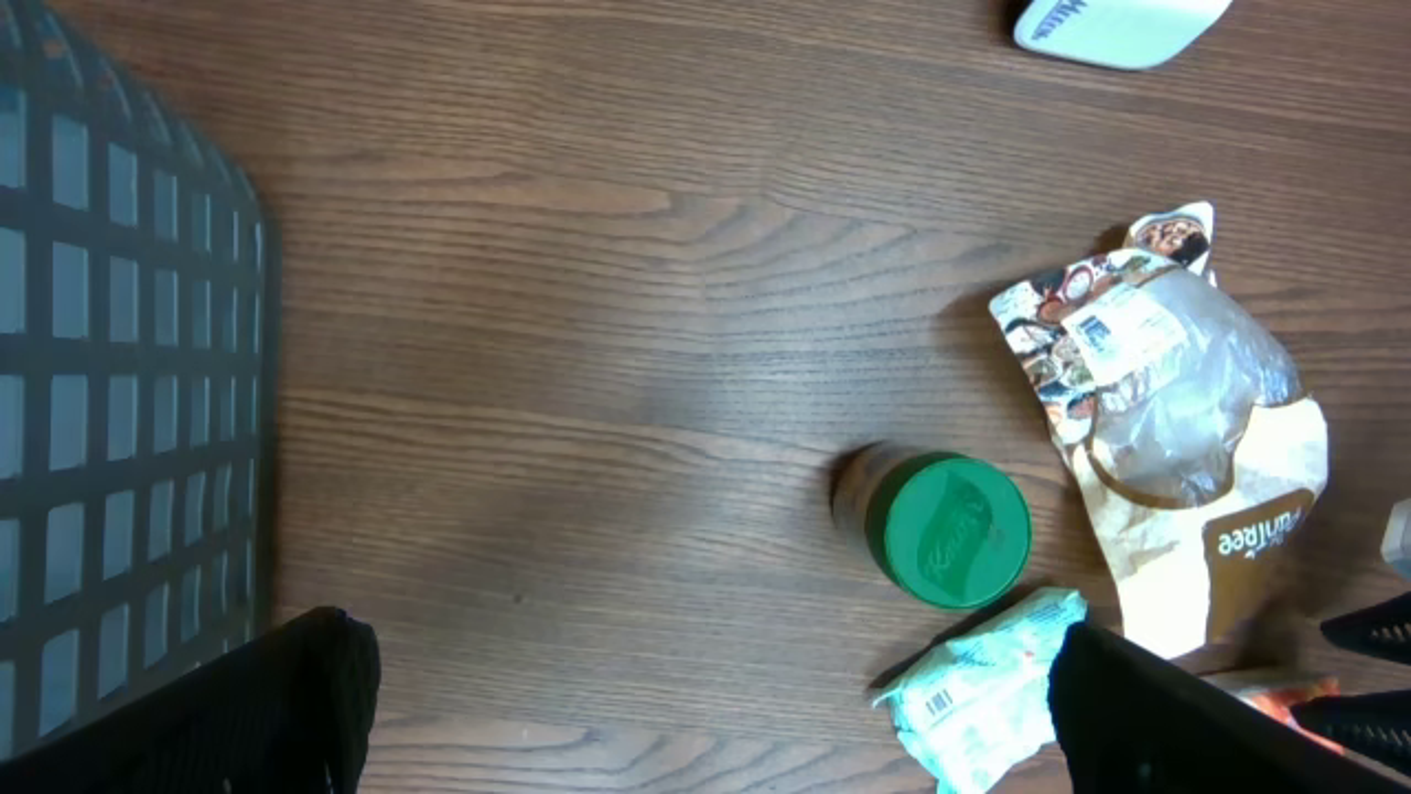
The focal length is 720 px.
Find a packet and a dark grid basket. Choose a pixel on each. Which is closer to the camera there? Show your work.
Packet: pixel (1187, 428), depth: about 35.8 cm
Dark grid basket: pixel (139, 263), depth: about 22.2 cm
Compare the depths: 22.2 < 35.8
Closer to the camera: dark grid basket
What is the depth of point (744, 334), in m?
0.377
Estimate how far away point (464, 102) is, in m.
0.362
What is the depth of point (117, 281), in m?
0.211
